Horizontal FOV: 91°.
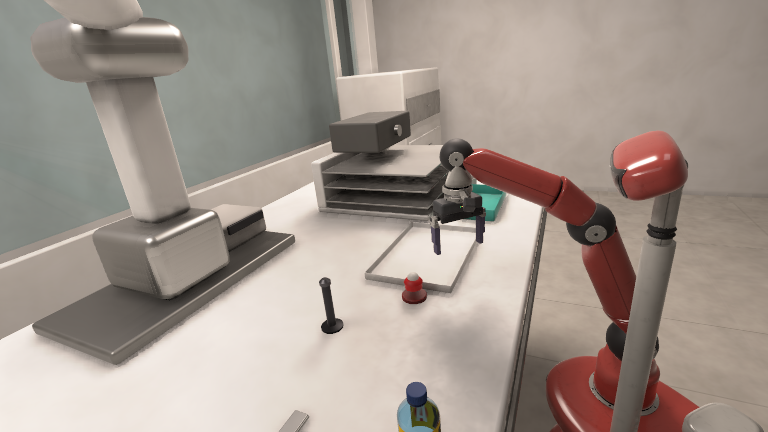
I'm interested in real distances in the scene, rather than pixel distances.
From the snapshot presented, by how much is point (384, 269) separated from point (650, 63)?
11.378 ft

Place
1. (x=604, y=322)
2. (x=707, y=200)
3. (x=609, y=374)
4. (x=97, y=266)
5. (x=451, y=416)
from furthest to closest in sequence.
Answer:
(x=707, y=200) > (x=604, y=322) > (x=97, y=266) > (x=609, y=374) > (x=451, y=416)

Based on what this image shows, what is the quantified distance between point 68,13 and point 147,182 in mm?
387

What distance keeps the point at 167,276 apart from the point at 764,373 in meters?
2.287

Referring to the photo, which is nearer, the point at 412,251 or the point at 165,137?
the point at 165,137

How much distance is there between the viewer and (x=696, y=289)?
2150mm

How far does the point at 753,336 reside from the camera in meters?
1.777

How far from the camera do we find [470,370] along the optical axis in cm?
71.5

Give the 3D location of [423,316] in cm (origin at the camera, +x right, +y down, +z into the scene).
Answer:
(9.2, 23.5, 88.2)

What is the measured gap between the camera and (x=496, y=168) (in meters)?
0.821

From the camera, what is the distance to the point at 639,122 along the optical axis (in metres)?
3.431

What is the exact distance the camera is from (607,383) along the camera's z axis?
100.7 cm

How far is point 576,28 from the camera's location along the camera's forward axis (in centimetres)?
337.1

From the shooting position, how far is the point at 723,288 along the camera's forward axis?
2.136m

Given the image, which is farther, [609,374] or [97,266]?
[97,266]

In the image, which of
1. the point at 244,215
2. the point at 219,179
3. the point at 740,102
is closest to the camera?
the point at 244,215

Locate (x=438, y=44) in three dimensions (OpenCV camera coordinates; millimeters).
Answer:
(565, -1778, 3905)

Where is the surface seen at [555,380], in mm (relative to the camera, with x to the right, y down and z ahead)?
(507, 486, 1113)

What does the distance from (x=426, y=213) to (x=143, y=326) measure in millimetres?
944

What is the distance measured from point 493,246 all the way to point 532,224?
0.224 m

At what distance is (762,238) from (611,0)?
2185 millimetres

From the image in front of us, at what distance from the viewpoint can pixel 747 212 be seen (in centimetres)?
302.1

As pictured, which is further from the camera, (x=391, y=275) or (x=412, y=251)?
(x=412, y=251)
